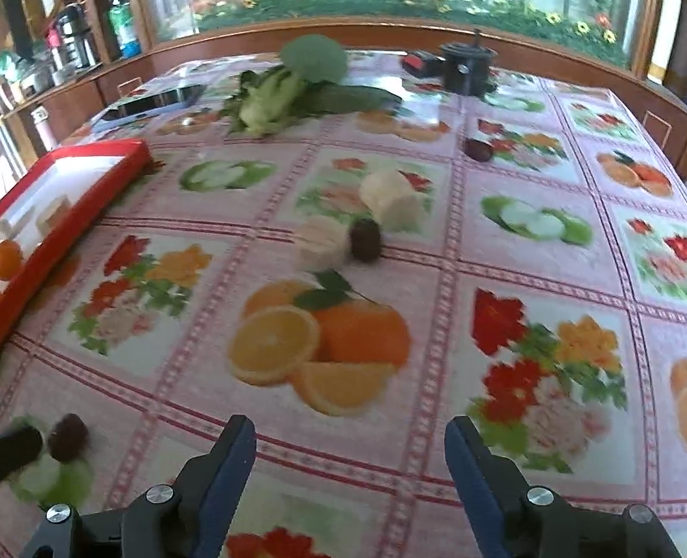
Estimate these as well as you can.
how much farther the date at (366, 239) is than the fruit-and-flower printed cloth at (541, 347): 0.033 m.
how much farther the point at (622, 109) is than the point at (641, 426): 0.249 m.
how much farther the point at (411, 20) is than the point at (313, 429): 0.814 m.
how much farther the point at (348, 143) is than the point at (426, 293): 0.111 m.
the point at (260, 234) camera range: 0.227 m.
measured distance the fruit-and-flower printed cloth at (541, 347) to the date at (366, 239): 0.108 m.
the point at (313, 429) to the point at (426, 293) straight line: 0.091 m.
